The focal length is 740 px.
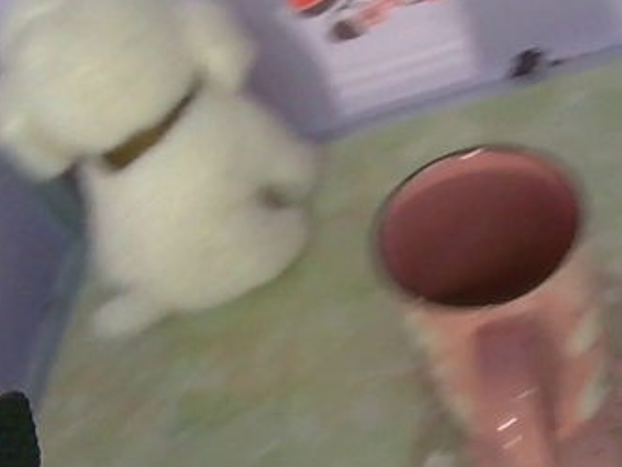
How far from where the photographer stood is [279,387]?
43.0 cm

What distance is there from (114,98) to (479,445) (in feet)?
0.863

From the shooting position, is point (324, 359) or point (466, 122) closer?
point (324, 359)

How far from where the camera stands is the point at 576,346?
29.4cm

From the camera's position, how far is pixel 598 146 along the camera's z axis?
0.457m

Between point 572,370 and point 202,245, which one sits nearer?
point 572,370

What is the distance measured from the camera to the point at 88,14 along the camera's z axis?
385 mm

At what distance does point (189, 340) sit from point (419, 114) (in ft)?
0.766

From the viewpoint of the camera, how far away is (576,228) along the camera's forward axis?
11.02 inches

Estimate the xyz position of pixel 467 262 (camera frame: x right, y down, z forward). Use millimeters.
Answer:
(77, 14, 356)

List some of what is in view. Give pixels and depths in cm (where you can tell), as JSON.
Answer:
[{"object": "pink cup", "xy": [497, 290]}, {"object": "white plush dog", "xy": [142, 148], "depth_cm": 43.5}, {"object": "flower-shaped coaster", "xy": [611, 460], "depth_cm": 32.8}]

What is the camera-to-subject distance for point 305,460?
0.393m

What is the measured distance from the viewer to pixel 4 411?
9.5 cm

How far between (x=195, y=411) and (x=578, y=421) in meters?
0.219

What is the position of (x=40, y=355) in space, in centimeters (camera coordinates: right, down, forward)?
(-20.0, 9.0, 57.7)

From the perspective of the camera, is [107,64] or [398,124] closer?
[107,64]

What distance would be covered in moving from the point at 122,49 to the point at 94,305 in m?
0.213

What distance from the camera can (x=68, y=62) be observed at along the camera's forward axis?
1.286 feet
